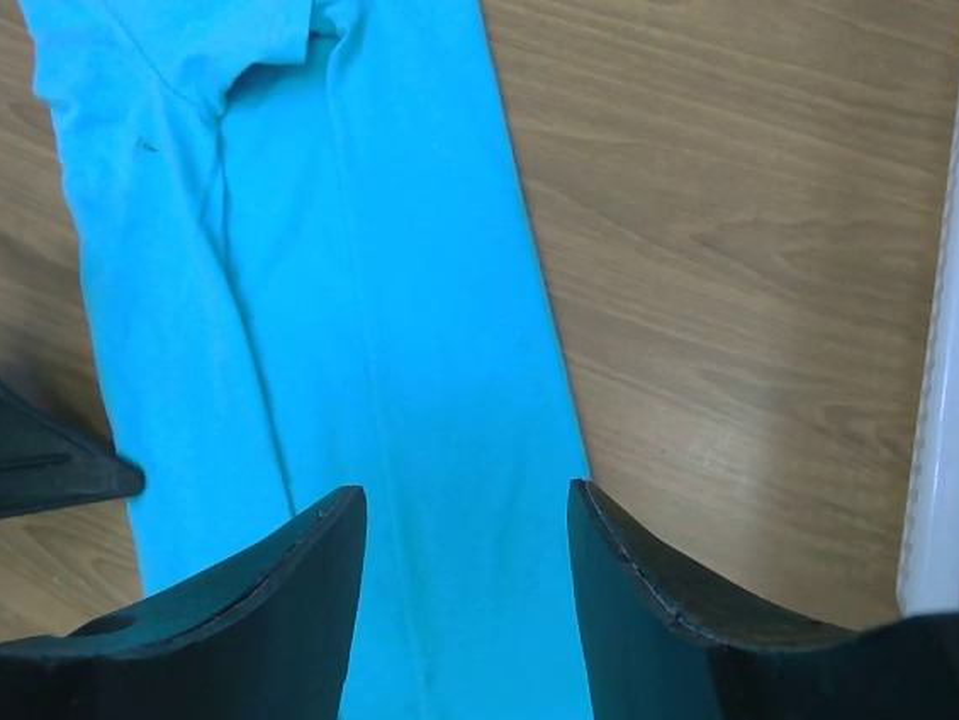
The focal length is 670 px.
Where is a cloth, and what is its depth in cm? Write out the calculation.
Position in the image: (318, 304)
Endpoints: (121, 448), (558, 351)
Size in the image = √((558 - 121)² + (448 - 351)²) = 448 px
Actual size ≈ 23.3 cm
Depth = focal length × actual size / size in the image = 670 × 23.3 / 448 = 34.8 cm
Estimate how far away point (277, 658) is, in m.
0.086
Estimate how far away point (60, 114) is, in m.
0.365
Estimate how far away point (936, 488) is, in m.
0.251
